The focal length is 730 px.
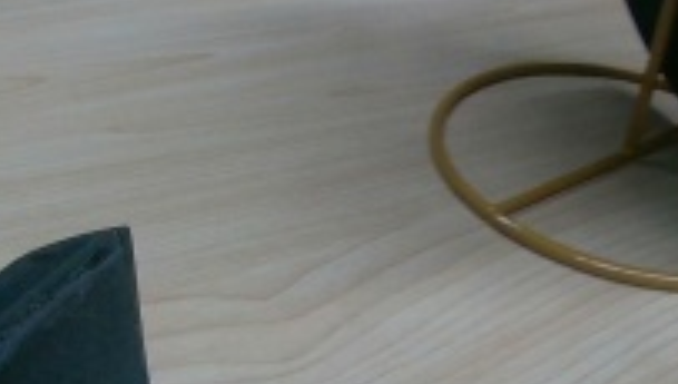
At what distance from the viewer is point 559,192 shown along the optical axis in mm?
267

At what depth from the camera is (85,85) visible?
32.3 cm

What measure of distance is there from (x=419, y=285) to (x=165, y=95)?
152 millimetres

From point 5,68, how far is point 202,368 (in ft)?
0.657

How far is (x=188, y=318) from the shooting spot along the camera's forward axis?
0.698 feet

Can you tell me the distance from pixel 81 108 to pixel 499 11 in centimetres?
23.4

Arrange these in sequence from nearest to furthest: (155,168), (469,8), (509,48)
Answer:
(155,168) < (509,48) < (469,8)

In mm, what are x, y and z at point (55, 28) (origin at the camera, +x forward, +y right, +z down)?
(370, -135, -78)

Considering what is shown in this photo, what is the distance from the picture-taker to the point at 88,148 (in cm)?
28.4

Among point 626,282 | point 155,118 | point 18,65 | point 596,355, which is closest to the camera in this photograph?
point 596,355

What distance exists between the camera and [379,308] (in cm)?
21.7

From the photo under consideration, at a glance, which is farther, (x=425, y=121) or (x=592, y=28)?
(x=592, y=28)

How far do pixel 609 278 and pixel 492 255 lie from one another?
39 mm

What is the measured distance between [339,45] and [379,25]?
33 mm

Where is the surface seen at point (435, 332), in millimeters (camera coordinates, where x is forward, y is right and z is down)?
(210, 29, 41)

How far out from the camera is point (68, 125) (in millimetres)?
296

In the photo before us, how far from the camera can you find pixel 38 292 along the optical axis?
0.078 meters

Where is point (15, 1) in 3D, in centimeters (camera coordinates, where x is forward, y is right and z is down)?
(39.2, -16.2, -9.6)

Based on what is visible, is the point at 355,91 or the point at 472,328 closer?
the point at 472,328

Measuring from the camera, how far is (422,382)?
0.194 meters

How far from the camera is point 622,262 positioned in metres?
0.236

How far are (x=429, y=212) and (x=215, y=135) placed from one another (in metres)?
0.093

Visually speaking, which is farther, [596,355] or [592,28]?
[592,28]
